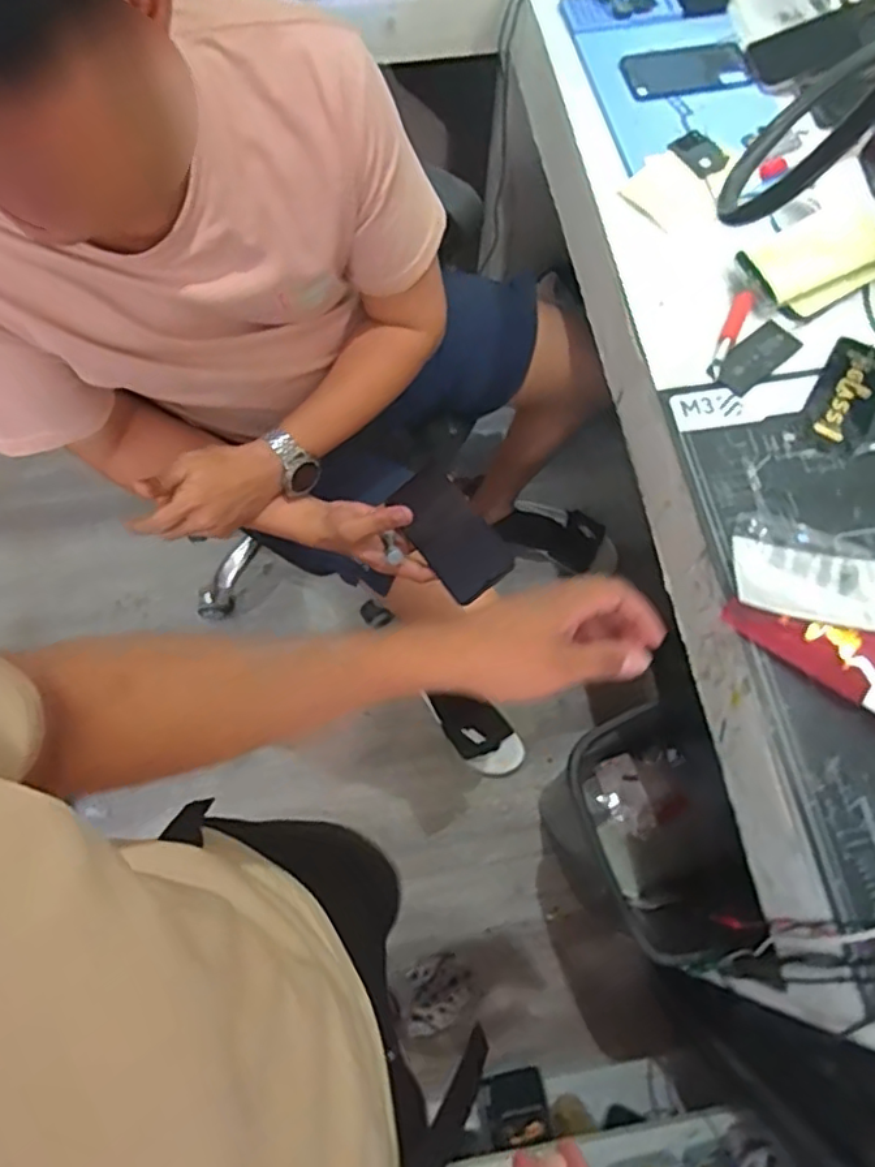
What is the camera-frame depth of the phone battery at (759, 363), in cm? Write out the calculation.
Opposite edges: (723, 386), (784, 329)
True size across the line of sight ≈ 9.3 cm
Size in pixels = √((784 - 723)² + (386 - 329)²) = 83 px
Focal length ≈ 730 px
Distance from the camera = focal length × true size / size in pixels = 730 × 9.3 / 83 = 81.8 cm
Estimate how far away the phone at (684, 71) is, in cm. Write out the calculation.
Opposite edges: (624, 81), (745, 62)
True size across the line of sight ≈ 15.8 cm
Size in pixels = √((745 - 624)² + (81 - 62)²) = 122 px
Distance from the camera = focal length × true size / size in pixels = 730 × 15.8 / 122 = 94.5 cm
